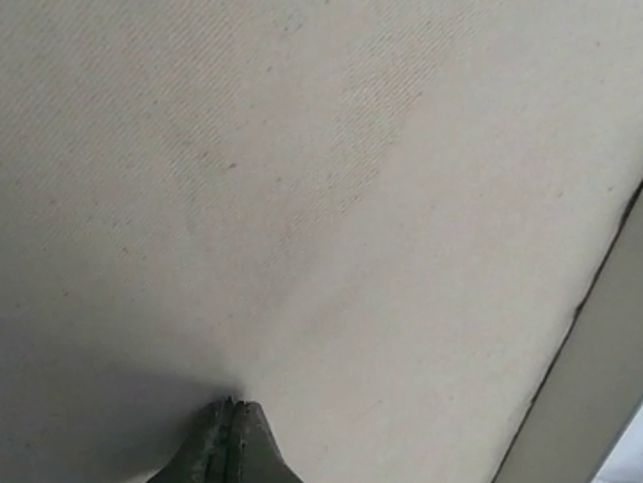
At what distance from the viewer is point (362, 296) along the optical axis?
151 mm

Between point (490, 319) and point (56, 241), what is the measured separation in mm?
126

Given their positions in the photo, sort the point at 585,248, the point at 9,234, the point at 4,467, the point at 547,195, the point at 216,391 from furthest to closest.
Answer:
the point at 585,248, the point at 547,195, the point at 216,391, the point at 4,467, the point at 9,234

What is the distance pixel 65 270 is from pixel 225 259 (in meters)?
0.029

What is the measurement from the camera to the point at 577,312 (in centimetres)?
22.2

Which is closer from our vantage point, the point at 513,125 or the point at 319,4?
the point at 319,4

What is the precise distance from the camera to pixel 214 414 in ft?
0.428

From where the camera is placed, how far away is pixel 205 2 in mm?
96

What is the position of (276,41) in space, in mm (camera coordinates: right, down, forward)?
(-7, -29, 105)

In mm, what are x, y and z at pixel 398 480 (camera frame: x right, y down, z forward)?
(24, 76, 218)

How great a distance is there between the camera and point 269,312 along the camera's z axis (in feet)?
0.447

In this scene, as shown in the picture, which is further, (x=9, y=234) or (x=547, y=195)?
(x=547, y=195)

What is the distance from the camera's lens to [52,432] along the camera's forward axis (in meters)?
0.121

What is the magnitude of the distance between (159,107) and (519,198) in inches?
3.76

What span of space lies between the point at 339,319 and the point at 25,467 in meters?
0.070

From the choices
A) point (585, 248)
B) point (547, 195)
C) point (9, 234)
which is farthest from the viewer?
point (585, 248)

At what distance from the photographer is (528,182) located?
0.535ft

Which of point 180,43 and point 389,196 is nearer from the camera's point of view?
point 180,43

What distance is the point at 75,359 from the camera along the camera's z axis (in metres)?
0.114

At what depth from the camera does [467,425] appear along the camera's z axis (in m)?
0.223

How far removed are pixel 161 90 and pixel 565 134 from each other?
0.099m

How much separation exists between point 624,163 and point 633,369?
0.204 feet

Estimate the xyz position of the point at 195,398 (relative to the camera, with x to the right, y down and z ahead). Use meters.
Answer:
(-0.026, 0.032, 0.138)
